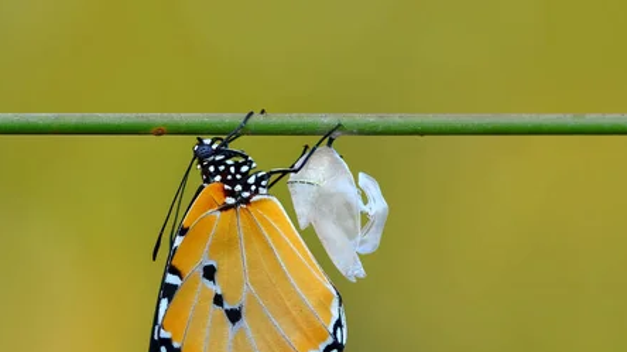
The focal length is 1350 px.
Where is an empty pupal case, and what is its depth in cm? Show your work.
Location: (339, 209)
Opposite edges: (312, 156), (365, 274)
Apparent size = sqrt((365 - 312)^2 + (274 - 156)^2) = 129 px
Physical size ≈ 1.4 cm
Depth = focal length * physical size / apparent size = 1350 * 1.4 / 129 = 14.7 cm
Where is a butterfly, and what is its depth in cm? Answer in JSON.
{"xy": [233, 323], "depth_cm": 16.5}
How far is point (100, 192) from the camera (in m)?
0.220
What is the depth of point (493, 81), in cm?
21.7
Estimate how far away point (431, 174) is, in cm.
21.6
